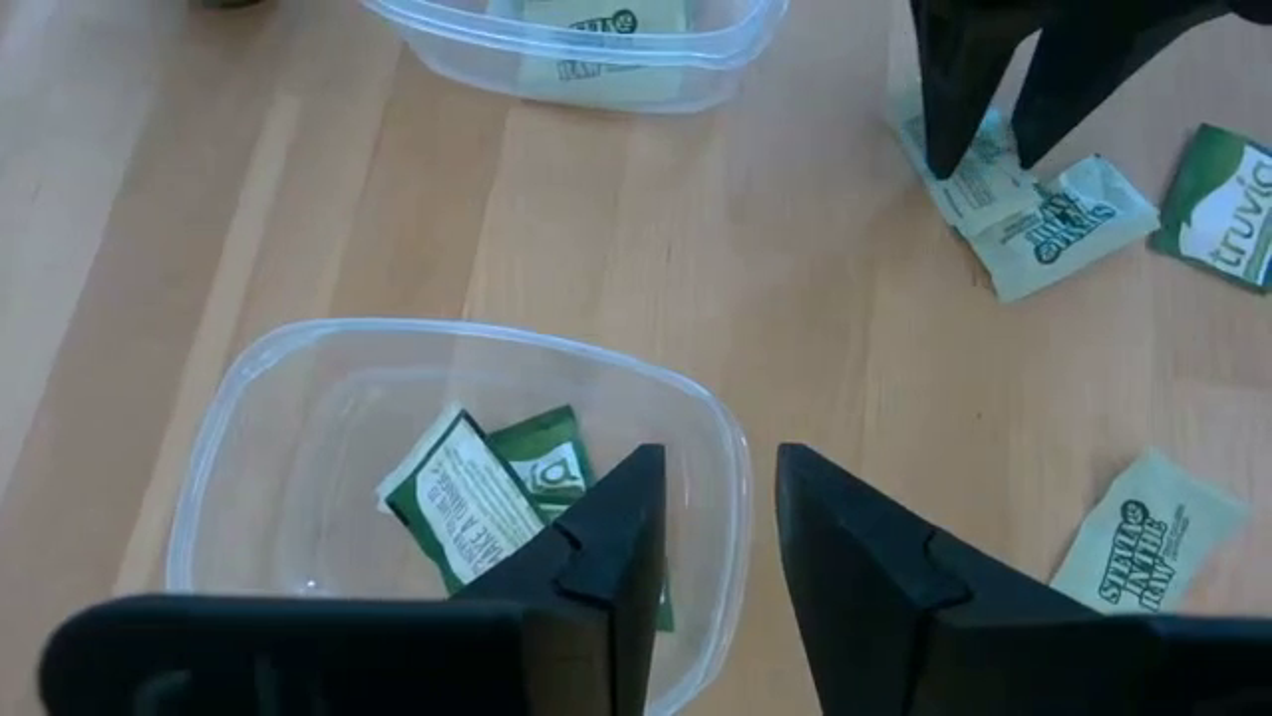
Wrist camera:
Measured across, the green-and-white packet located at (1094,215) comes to 3.2cm.
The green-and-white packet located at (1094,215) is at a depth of 22.1cm.
